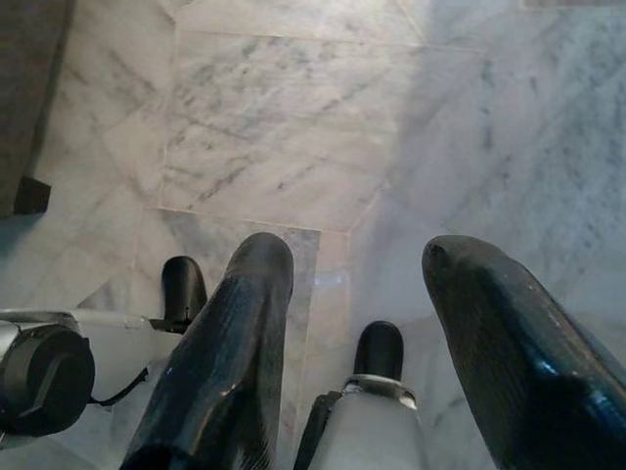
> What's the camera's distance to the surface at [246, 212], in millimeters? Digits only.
666
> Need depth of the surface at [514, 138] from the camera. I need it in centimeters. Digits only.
61.8
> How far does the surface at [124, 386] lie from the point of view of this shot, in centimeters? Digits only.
41.4
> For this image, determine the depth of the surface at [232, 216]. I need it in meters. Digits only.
0.669
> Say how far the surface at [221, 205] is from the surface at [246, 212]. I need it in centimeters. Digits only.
4.7
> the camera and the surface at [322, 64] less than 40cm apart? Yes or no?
No
